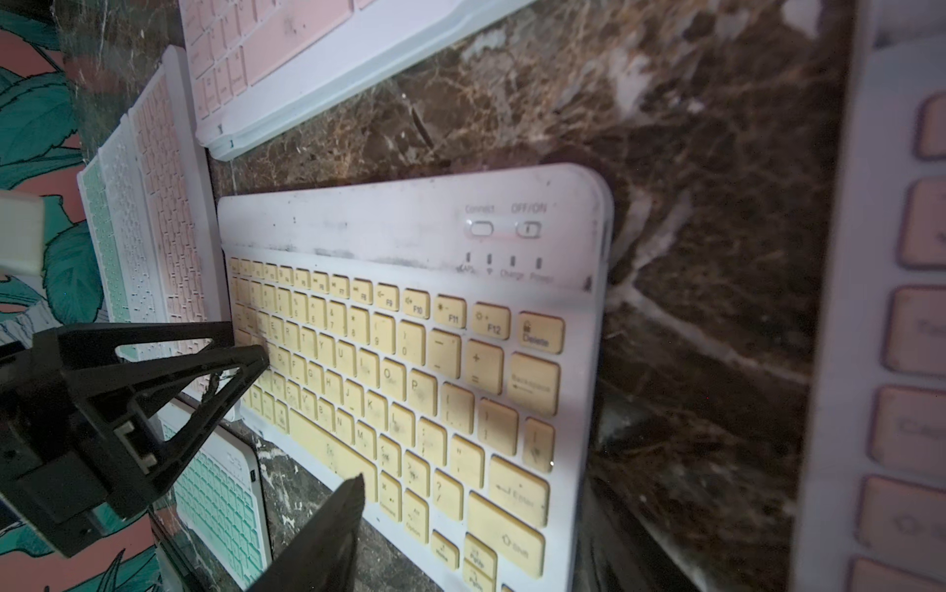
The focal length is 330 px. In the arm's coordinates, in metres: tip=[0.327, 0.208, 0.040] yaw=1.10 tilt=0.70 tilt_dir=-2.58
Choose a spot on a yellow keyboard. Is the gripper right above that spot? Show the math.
Yellow keyboard: pixel (425, 383)
Where the gripper would land: (497, 467)
Offset right in the picture: about -0.032 m
Offset up in the picture: about 0.019 m
Picture right, in the arm's axes = (cos(yaw), sin(yaw)) = (cos(1.10), sin(1.10)) = (0.454, 0.891)
Picture up, in the arm's axes = (-sin(yaw), cos(yaw)) = (-0.891, 0.454)
Move = offset right * picture right + offset up * picture up = -0.032 * (0.454, 0.891) + 0.019 * (-0.891, 0.454) = (-0.031, -0.020) m
Goal = tip + move = (0.327, 0.208) + (-0.031, -0.020) = (0.296, 0.188) m
Distance to move = sqrt((-0.031)^2 + (-0.020)^2) = 0.037 m
Lined up (within 0.02 m)? 0.037 >= 0.02, so no
